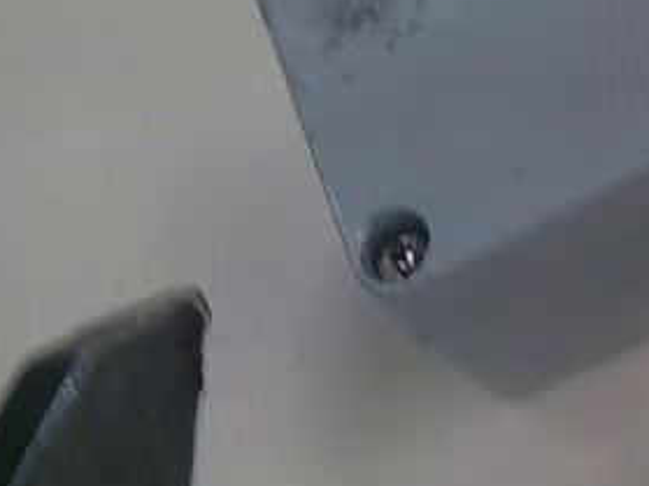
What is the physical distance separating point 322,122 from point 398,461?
0.054 metres

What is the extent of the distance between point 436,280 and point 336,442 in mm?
52

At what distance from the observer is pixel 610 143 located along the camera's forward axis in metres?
0.079

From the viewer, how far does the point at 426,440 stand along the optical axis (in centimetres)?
12.5

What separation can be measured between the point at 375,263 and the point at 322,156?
0.013m

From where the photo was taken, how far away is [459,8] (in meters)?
0.091

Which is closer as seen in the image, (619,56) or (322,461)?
(619,56)

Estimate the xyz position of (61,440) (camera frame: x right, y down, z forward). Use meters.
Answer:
(-0.020, 0.015, 0.075)

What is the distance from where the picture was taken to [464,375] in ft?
0.413

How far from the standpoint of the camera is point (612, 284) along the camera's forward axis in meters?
0.098

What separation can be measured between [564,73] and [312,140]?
0.026 m

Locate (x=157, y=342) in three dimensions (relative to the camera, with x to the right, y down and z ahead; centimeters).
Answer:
(-1.7, 1.0, 9.9)

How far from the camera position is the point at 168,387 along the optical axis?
0.099m

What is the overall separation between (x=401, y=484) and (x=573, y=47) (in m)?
0.066

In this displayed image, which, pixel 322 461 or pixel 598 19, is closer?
pixel 598 19

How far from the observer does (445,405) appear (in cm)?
12.6

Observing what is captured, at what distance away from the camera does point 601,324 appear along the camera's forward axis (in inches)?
4.09

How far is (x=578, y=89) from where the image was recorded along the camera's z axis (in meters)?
0.082

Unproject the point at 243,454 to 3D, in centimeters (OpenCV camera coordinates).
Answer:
(-1.1, 3.0, 13.2)
